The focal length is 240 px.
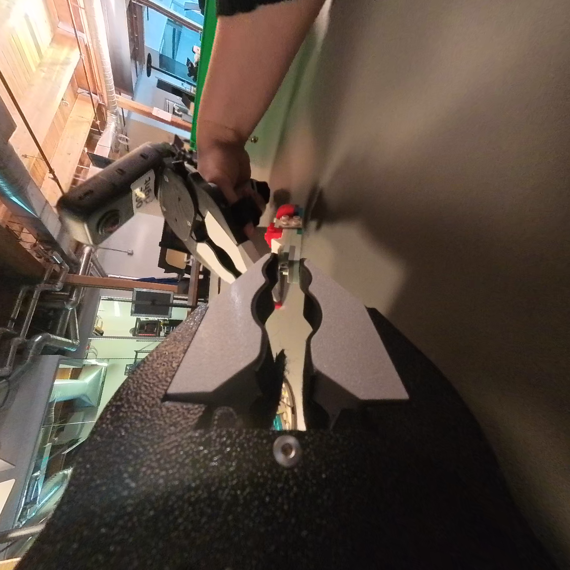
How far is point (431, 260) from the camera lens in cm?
10.1

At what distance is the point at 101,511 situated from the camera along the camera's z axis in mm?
42

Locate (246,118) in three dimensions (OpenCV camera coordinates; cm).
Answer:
(-3.9, -17.2, 24.7)

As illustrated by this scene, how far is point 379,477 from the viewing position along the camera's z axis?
46 millimetres

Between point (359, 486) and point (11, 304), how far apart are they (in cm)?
579.6

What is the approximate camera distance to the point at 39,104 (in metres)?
3.89

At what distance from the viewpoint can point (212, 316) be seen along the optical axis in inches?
3.52

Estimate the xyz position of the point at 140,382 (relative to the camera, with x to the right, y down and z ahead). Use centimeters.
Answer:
(-4.0, 2.7, 6.7)

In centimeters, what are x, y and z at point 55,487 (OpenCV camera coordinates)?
(-449.5, 396.1, 467.5)

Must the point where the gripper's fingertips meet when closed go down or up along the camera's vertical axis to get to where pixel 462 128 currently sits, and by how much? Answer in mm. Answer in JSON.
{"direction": "up", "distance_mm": 48}

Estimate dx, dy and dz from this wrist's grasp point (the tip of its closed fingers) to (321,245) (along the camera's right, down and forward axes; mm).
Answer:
(27, -14, 28)

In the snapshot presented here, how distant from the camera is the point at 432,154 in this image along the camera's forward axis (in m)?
0.11

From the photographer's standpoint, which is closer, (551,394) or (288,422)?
(551,394)

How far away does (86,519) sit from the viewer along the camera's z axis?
0.138ft

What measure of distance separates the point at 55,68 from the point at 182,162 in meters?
6.68

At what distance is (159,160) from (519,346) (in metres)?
0.27

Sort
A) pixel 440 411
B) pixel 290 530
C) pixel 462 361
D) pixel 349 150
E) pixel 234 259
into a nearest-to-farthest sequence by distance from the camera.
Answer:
pixel 290 530 → pixel 440 411 → pixel 462 361 → pixel 349 150 → pixel 234 259

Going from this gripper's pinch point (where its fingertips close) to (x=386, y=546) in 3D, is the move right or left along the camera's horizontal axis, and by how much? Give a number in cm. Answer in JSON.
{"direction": "right", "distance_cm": 1.6}

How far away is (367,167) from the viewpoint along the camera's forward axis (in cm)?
14.4

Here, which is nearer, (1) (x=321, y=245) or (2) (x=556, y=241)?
(2) (x=556, y=241)

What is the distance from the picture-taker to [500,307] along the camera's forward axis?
0.08 meters

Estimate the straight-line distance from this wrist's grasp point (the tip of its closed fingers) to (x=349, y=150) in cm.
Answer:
8.9

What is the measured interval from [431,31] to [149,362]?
18.7 cm

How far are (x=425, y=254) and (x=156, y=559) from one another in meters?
0.12

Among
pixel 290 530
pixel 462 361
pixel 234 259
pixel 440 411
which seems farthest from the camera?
pixel 234 259

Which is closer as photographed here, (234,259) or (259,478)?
(259,478)

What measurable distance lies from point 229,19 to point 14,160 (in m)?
3.94
